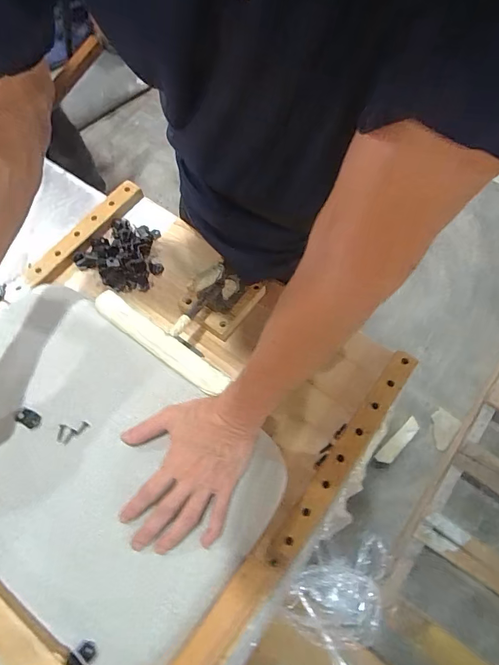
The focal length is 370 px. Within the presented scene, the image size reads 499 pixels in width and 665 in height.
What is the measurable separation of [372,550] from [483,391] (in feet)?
2.009

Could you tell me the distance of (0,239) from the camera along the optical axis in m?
0.381

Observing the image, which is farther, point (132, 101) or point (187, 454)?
point (132, 101)

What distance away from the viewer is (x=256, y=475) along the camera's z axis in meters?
0.400

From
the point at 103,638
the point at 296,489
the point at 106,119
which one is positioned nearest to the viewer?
the point at 103,638

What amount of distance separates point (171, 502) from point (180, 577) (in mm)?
79

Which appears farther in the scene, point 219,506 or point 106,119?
point 106,119

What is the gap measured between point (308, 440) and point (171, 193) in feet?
4.687

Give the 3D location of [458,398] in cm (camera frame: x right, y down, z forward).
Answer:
(69.7, 22.1, 119.0)

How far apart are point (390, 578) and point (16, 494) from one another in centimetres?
96.5

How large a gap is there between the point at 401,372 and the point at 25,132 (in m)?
0.485

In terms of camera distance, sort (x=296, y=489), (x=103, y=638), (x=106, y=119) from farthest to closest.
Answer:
1. (x=106, y=119)
2. (x=296, y=489)
3. (x=103, y=638)

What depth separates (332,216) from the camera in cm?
23.1

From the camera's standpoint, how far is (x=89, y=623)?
35.1 centimetres

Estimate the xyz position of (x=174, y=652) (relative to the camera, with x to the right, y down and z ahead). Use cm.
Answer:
(-7.4, 31.5, 34.5)

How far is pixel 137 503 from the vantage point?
0.382 meters

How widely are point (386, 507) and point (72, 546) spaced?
99.7 centimetres

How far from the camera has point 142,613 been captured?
0.356 m

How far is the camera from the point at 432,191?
0.590 feet

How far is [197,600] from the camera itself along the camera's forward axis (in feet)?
1.182

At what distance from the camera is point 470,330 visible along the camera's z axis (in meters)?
1.308

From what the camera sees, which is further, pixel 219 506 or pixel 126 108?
pixel 126 108

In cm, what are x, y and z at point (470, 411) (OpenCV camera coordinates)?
(71.1, 25.7, 114.9)
